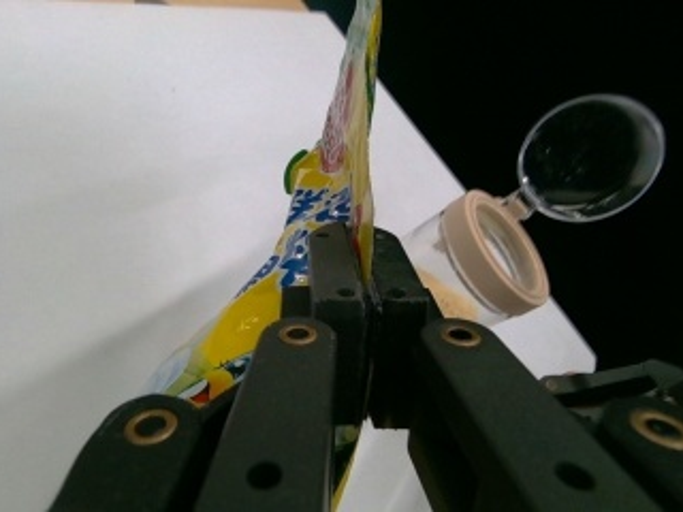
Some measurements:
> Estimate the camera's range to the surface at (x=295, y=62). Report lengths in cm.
Around 42.8 centimeters.
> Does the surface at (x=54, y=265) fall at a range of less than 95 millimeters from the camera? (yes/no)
no
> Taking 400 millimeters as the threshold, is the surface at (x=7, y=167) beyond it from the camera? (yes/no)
no
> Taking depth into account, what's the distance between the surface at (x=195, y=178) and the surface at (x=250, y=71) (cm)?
It comes to 14.2 centimeters.
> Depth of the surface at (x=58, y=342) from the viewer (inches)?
Depth: 7.1 inches.
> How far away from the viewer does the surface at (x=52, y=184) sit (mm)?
The camera is 210 millimeters from the surface at (x=52, y=184).
